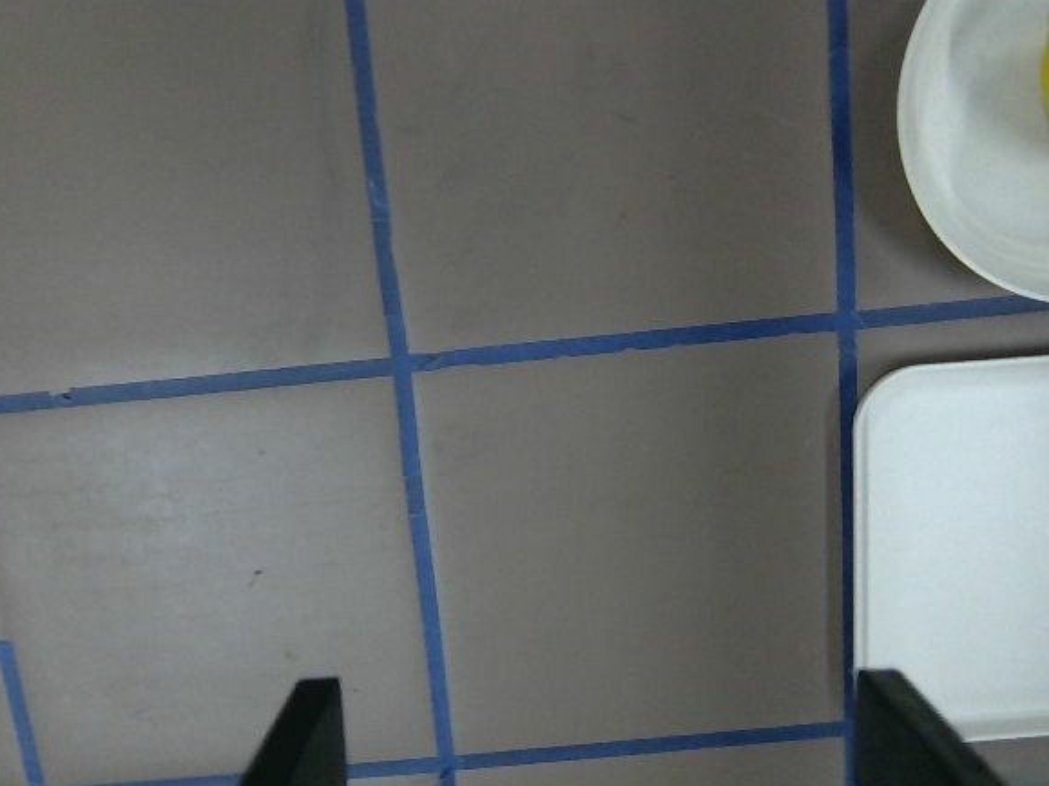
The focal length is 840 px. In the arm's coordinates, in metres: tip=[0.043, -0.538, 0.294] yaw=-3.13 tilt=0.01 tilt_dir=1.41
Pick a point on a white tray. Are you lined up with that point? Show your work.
White tray: pixel (981, 457)
Going straight down, the gripper lands at: (555, 426)
Error right in the image ≈ 0.234 m
Error up in the image ≈ -0.024 m
Image right, in the arm's axes = (cos(yaw), sin(yaw)) = (cos(-3.13), sin(-3.13)) = (-1.000, -0.012)
Image up, in the arm's axes = (-sin(yaw), cos(yaw)) = (0.012, -1.000)
Move = error right × image right + error up × image up = 0.234 × (-1.000, -0.012) + (-0.024) × (0.012, -1.000) = (-0.234, 0.021) m
Goal = tip + move = (0.043, -0.538) + (-0.234, 0.021) = (-0.191, -0.517) m
Distance to move = √((-0.234)² + 0.021²) = 0.235 m
Lined up (within 0.02 m)? 0.235 ≥ 0.02, so no
